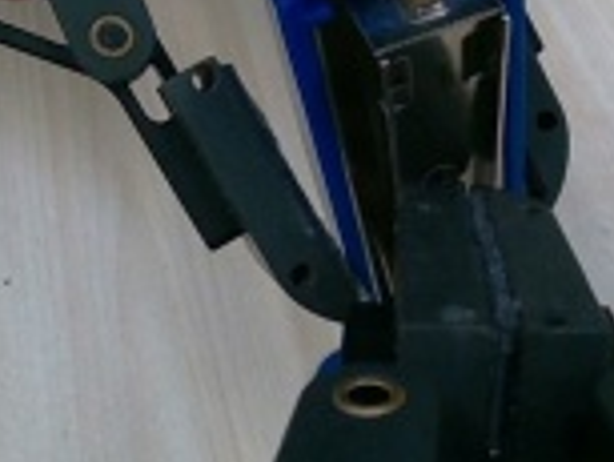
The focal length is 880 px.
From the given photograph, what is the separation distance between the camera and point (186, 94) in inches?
4.22

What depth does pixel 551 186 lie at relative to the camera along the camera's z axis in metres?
0.122

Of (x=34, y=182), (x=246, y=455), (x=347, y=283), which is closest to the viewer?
(x=347, y=283)

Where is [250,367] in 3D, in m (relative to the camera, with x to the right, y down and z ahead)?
(-0.012, 0.031, 0.203)

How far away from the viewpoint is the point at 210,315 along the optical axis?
20.8 centimetres

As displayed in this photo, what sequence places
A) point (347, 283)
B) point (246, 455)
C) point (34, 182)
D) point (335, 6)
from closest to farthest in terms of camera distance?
point (335, 6), point (347, 283), point (246, 455), point (34, 182)

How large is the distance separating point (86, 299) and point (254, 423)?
5.1 cm

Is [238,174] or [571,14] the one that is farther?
[571,14]

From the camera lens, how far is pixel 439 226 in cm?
9.0

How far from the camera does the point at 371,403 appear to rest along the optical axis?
71 millimetres

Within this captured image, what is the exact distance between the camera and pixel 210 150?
10.9 centimetres

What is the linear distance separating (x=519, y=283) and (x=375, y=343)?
0.014 metres

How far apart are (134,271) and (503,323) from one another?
152 millimetres

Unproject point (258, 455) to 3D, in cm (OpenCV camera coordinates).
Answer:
(-1.0, 4.9, 19.5)

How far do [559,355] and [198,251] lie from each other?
0.150m

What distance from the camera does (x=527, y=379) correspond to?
0.074 metres

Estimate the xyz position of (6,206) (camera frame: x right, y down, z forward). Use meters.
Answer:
(-0.074, -0.006, 0.225)

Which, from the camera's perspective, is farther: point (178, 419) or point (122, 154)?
point (122, 154)

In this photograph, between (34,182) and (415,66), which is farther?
(34,182)

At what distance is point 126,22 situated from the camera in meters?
0.103

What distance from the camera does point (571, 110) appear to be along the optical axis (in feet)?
0.727

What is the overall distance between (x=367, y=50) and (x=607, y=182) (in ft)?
0.454

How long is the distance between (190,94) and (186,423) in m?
0.110
